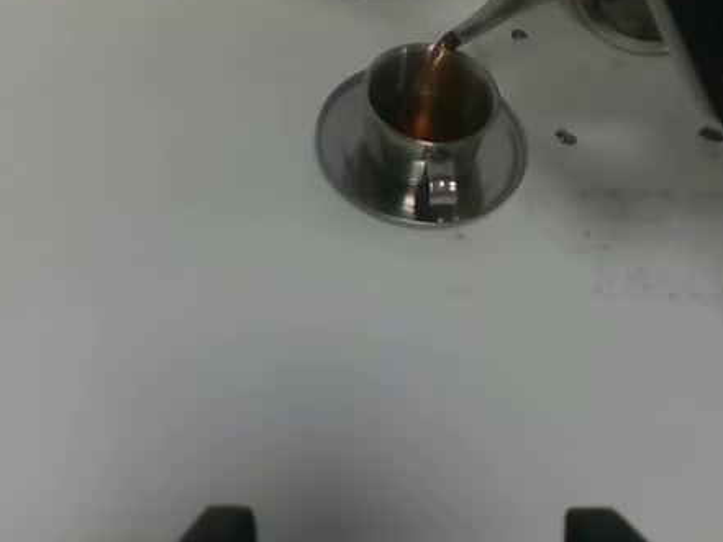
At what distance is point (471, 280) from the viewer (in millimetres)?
414

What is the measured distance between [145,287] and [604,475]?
193 mm

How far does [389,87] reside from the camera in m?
0.425

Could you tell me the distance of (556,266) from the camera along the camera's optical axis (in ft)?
1.381

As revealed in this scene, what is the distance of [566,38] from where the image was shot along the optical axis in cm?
50.0

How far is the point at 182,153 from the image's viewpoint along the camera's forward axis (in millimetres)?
441

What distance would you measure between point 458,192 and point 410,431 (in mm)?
108

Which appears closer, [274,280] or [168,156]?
[274,280]

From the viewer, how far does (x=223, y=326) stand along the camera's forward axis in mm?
393

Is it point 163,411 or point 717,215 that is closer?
point 163,411

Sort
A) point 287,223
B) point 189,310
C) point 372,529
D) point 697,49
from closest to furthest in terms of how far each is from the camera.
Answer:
point 697,49, point 372,529, point 189,310, point 287,223

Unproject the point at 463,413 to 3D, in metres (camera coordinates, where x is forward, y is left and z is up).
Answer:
(0.380, -0.039, -0.055)

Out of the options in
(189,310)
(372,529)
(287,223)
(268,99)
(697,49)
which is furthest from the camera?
(268,99)

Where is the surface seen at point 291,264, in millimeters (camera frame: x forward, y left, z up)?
(412, 29, 3)

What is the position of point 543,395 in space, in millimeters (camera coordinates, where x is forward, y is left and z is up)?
(386, -71, -49)

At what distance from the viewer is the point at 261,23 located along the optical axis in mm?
489

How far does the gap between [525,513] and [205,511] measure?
115mm

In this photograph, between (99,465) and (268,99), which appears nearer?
(99,465)

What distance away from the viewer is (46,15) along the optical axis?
18.95 inches

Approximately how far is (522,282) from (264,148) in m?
0.129

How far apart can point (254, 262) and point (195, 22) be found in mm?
143

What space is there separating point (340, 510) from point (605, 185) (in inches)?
7.67

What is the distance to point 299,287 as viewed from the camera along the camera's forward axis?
40.6 cm
